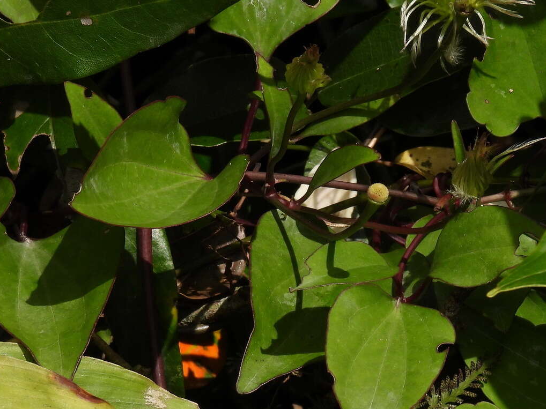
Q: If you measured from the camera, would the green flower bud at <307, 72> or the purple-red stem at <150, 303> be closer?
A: The green flower bud.
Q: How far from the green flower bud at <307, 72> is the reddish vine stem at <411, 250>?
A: Approx. 7.7 centimeters.
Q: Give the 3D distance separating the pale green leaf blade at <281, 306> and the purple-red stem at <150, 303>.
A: Approx. 6.5 centimeters.
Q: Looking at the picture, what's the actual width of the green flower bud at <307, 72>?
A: Approx. 1.6 centimeters.
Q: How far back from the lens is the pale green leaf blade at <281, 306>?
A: Approx. 35.7 centimeters.
